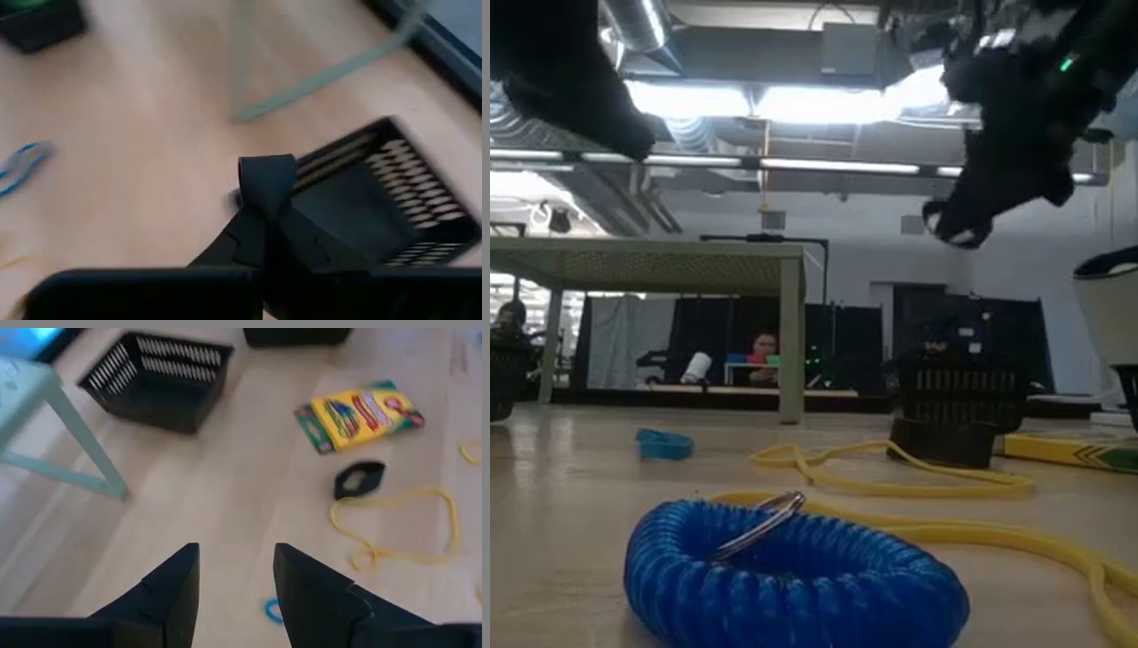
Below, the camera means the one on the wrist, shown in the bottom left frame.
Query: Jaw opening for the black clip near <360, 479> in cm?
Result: 4.5cm
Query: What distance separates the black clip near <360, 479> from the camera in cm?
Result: 29.2cm
